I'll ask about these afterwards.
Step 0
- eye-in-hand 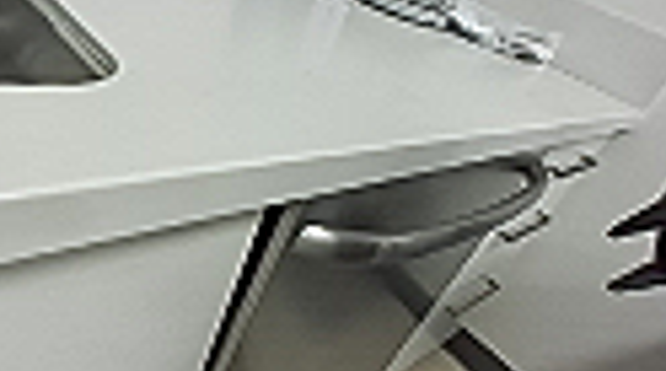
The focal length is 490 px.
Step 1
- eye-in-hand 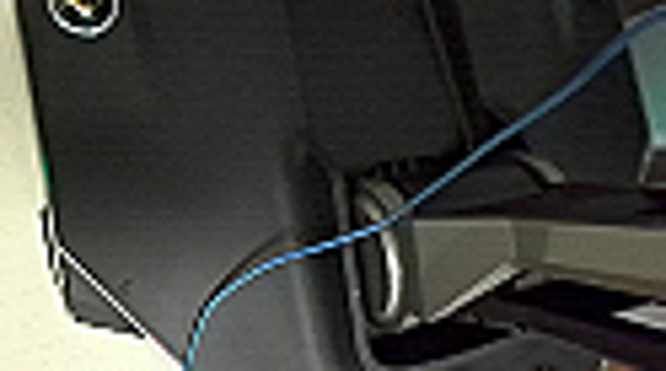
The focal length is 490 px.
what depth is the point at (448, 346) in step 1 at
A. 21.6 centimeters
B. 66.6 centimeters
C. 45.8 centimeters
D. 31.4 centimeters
C. 45.8 centimeters
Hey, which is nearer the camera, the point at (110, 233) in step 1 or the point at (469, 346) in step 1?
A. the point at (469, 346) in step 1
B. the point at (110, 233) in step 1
B. the point at (110, 233) in step 1
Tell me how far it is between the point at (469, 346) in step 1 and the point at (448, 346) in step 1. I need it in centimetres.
2.0 centimeters
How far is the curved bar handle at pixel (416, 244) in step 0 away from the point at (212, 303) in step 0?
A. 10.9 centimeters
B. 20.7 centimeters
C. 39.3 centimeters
B. 20.7 centimeters
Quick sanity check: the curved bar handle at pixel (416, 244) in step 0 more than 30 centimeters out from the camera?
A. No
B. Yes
B. Yes
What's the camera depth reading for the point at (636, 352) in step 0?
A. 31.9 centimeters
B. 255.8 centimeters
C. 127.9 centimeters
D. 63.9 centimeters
C. 127.9 centimeters
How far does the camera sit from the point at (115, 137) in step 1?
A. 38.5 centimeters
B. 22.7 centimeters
A. 38.5 centimeters
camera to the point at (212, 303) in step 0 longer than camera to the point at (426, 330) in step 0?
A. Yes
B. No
B. No
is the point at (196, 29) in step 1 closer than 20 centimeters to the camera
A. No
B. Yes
A. No
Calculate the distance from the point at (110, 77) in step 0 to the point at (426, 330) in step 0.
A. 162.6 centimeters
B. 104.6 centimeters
B. 104.6 centimeters
